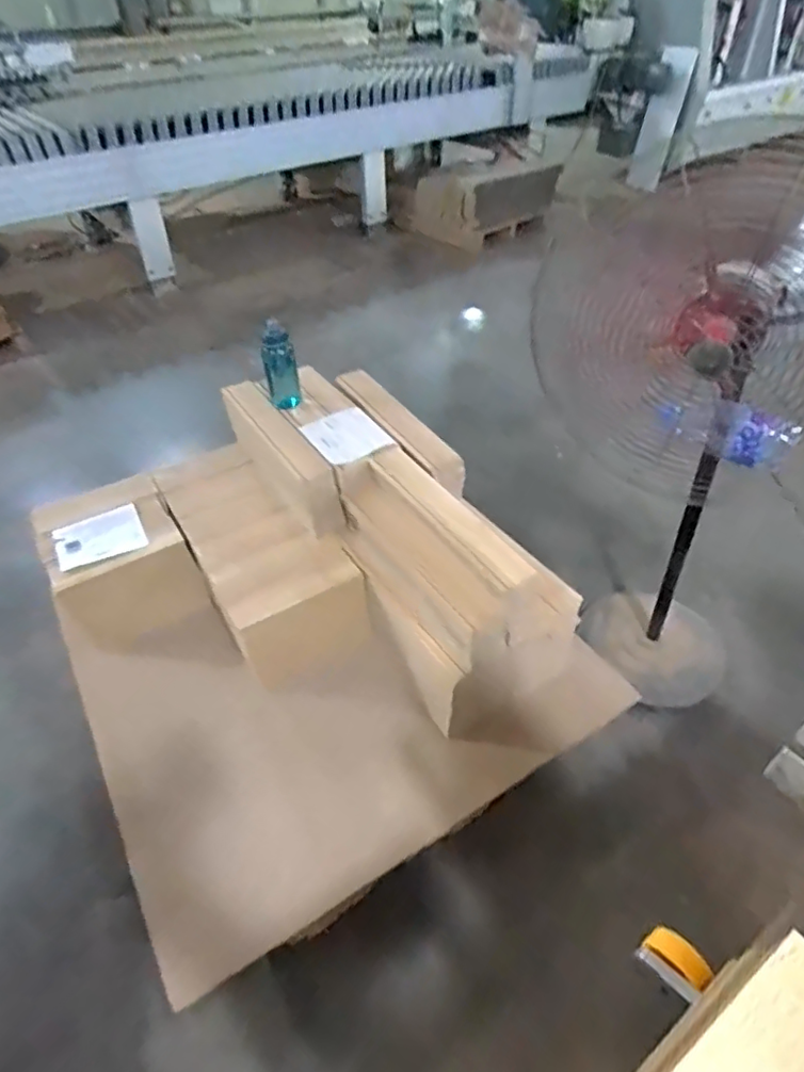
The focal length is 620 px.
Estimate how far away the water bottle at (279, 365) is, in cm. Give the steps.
Endpoints: (270, 319), (288, 411)
Physical span ≈ 24.8 cm
Apparent span = √((288 - 270)² + (411 - 319)²) = 94 px
Depth = focal length · physical span / apparent span = 620 · 24.8 / 94 = 163.6 cm
